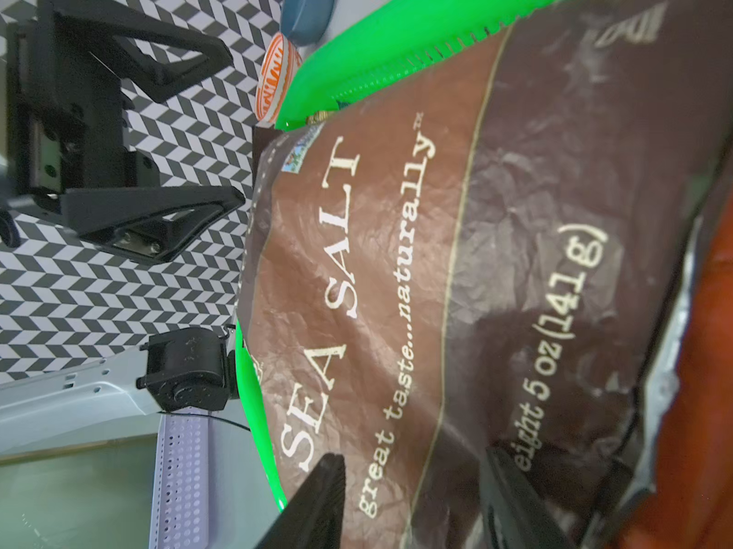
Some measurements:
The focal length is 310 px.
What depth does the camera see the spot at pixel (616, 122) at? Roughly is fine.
About 0.06 meters from the camera.
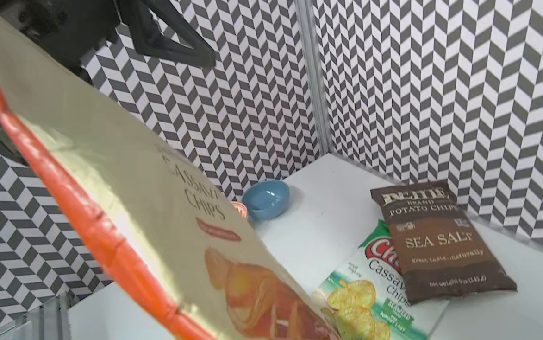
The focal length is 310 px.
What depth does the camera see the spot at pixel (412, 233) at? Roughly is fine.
About 0.53 meters from the camera.
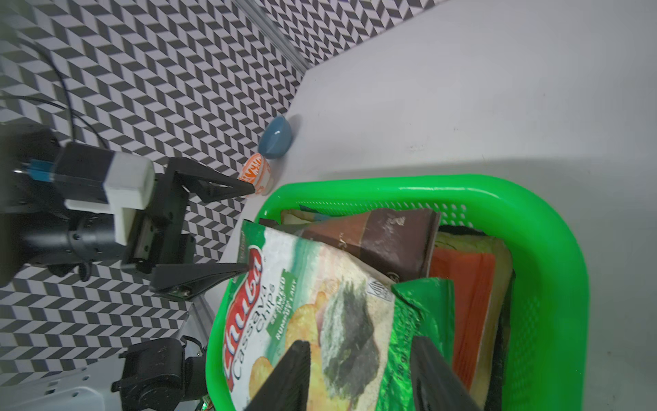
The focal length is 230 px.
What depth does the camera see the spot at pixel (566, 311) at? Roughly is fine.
About 0.12 meters from the camera.
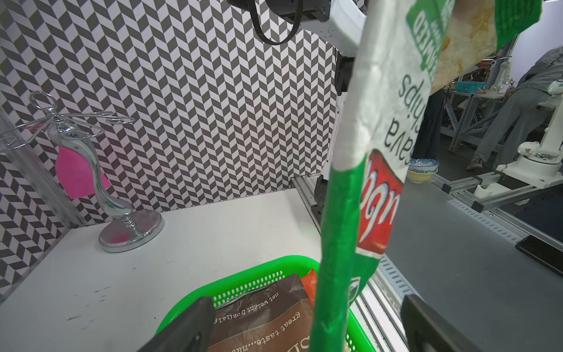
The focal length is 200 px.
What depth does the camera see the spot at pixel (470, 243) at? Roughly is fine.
About 0.50 meters from the camera.
